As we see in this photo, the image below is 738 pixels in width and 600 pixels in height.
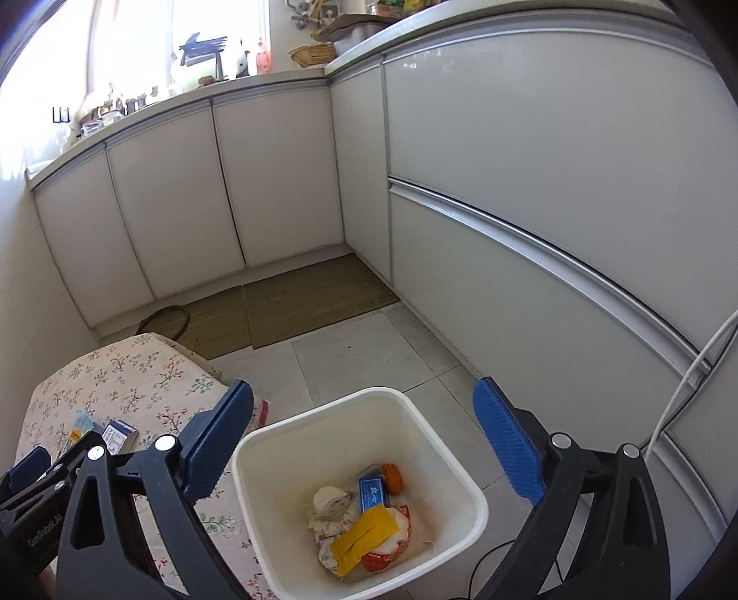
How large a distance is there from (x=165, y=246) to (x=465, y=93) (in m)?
0.980

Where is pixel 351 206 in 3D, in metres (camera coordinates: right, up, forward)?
(-0.041, 0.339, 0.932)

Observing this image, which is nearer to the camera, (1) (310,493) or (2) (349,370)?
(1) (310,493)

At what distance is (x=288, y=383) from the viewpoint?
26.60 inches

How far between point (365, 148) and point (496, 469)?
32.80 inches

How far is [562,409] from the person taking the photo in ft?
1.118

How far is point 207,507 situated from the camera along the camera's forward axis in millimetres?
211

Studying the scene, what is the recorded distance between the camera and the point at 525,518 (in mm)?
353

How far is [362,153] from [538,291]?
60.2 cm

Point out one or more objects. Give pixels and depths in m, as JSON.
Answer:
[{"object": "white bin", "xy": [466, 479], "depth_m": 0.230}, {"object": "yellow wrapper", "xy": [364, 537], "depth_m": 0.298}]

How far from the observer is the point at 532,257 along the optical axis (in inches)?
13.40

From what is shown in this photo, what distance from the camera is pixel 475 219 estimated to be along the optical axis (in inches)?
16.90

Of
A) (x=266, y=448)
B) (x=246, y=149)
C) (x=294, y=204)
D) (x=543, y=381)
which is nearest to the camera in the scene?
(x=266, y=448)

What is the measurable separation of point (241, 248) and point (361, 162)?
518mm

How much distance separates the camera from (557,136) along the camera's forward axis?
23.2cm

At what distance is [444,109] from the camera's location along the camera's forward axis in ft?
1.261

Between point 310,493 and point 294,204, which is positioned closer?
point 310,493

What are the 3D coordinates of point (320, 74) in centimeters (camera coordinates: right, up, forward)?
(-14.2, 76.0, 69.9)
